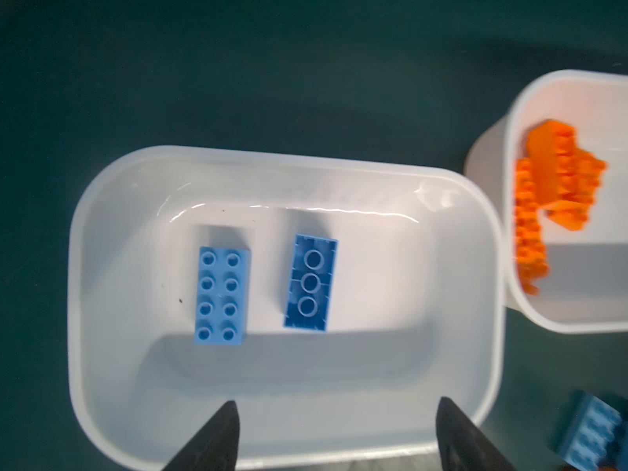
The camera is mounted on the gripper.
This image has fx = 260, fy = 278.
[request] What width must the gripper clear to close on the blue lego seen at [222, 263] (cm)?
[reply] ~3.3 cm.
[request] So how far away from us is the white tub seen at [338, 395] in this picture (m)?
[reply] ~0.200 m.
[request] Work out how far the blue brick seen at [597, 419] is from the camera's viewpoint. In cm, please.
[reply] ~24.4 cm.
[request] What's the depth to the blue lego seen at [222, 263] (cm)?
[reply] ~18.2 cm.
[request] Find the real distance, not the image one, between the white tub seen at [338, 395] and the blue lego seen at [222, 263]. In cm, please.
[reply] ~12.4 cm.
